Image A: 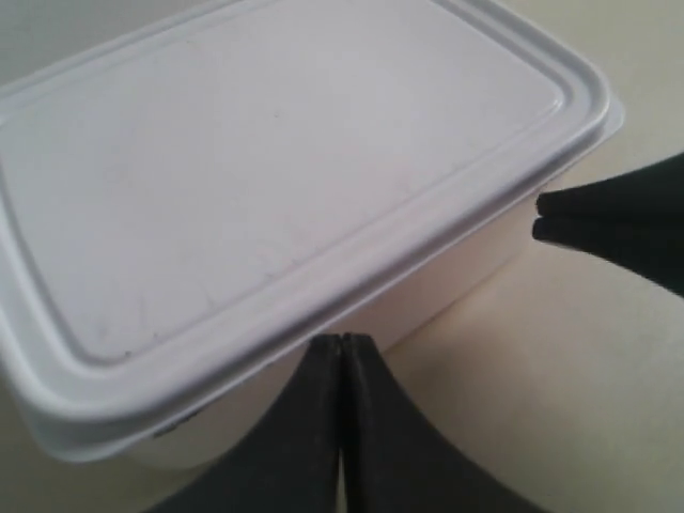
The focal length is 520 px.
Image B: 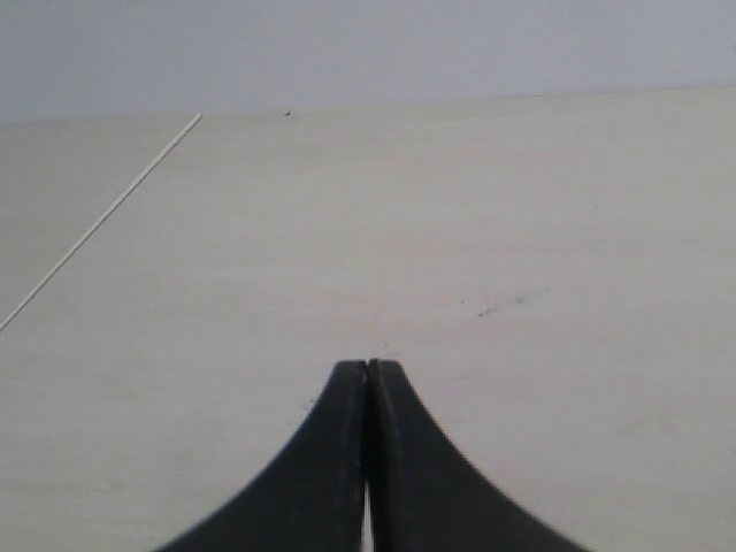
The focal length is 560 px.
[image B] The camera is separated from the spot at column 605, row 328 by 34.4 centimeters.
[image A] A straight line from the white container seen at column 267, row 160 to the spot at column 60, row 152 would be 6.0 centimeters long.
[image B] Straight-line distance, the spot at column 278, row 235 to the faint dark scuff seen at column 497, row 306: 19.4 centimeters.
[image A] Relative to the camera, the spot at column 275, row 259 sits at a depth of 12.3 centimeters.
